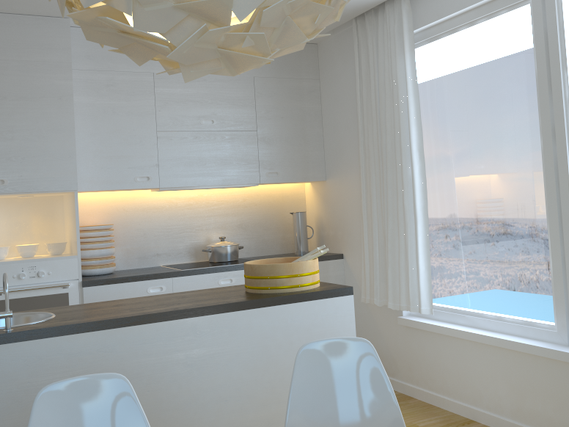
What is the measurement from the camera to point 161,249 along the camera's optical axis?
5.18 m

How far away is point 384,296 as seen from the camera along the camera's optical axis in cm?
456

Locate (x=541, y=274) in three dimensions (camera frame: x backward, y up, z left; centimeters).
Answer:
(-351, -33, -140)

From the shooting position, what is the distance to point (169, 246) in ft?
17.1

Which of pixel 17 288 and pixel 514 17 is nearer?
pixel 514 17

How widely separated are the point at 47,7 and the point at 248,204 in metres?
2.21

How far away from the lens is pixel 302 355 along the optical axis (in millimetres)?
2197

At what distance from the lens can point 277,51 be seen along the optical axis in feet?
3.77

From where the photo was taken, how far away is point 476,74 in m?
3.84

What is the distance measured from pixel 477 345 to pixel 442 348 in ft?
1.10

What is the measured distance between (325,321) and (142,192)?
8.23 ft

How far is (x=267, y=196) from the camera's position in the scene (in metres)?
5.58

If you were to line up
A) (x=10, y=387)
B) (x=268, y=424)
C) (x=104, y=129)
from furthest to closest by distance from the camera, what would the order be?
(x=104, y=129) > (x=268, y=424) > (x=10, y=387)

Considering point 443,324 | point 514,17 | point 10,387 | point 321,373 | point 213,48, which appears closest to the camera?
point 213,48

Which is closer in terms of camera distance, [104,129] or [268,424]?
[268,424]

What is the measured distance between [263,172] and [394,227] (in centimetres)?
126

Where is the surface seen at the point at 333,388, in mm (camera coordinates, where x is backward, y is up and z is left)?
(-2193, -582, -166)

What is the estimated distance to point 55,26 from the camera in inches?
169

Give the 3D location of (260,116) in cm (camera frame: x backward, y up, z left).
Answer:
(-514, 77, 19)

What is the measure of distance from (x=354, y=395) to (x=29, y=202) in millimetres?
3367

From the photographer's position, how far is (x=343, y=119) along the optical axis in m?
5.08

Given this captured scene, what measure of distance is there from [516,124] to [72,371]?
260 cm

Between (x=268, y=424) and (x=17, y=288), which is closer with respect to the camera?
(x=268, y=424)
